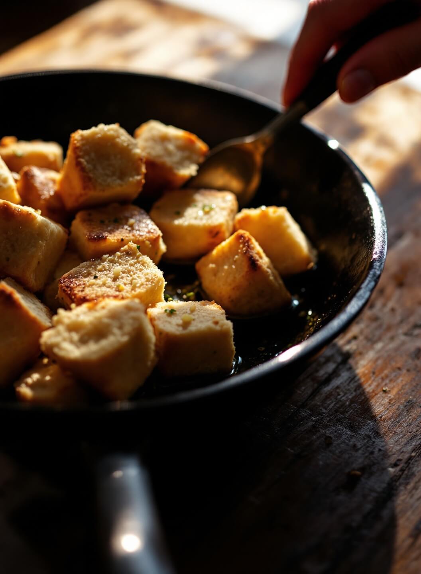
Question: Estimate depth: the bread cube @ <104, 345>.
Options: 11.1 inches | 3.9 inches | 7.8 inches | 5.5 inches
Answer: 11.1 inches

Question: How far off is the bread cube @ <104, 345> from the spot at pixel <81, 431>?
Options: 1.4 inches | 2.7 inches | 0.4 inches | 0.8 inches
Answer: 1.4 inches

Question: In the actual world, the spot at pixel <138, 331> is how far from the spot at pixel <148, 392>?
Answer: 1.2 inches

